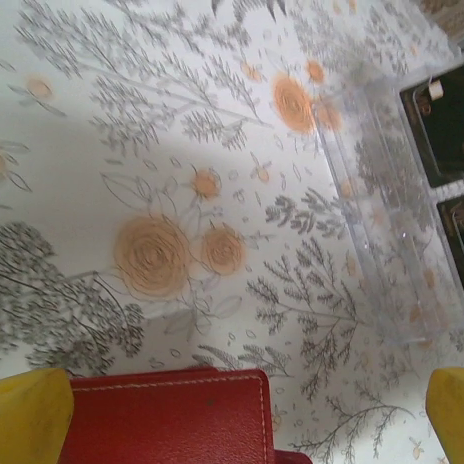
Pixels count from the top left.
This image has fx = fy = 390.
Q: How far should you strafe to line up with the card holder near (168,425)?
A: left 3.3 centimeters
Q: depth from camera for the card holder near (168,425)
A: 13.9 centimeters
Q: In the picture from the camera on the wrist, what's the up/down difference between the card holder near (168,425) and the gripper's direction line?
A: down 4.8 centimeters
